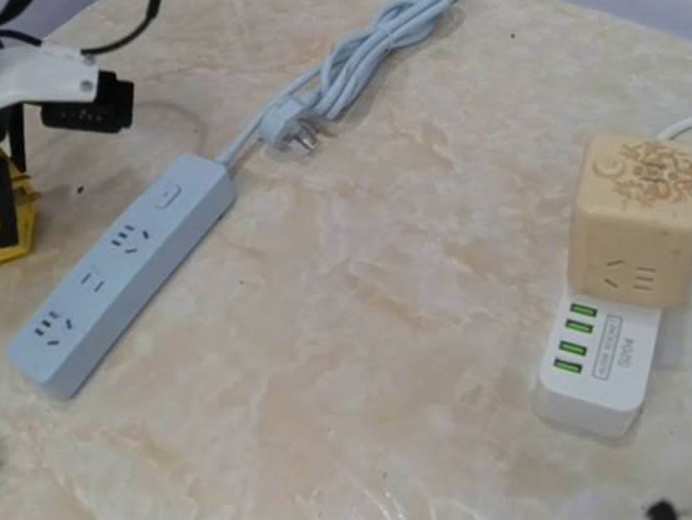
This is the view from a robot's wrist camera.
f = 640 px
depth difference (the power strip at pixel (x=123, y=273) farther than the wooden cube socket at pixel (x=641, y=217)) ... 11 centimetres
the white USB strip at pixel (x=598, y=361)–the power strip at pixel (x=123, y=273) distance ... 26 centimetres
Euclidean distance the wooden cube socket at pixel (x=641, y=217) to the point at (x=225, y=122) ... 32 centimetres
